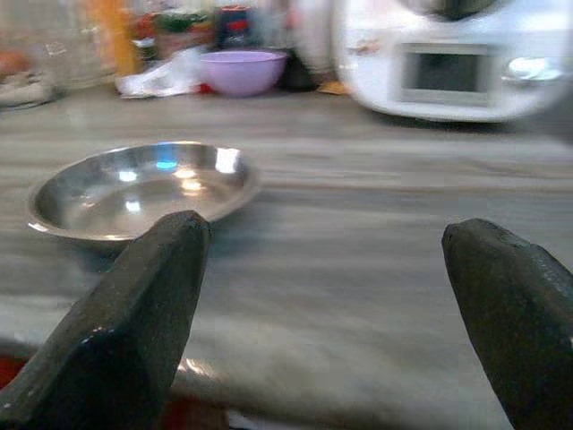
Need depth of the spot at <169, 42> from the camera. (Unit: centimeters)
About 64.9 centimeters from the camera.
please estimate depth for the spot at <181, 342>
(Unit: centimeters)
8.3 centimeters, roughly.
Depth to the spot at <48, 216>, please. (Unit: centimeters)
That's 23.8 centimeters.
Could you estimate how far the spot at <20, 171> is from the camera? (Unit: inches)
It's roughly 13.6 inches from the lens.
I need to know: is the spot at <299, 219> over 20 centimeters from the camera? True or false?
True
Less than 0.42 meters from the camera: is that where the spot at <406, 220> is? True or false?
True
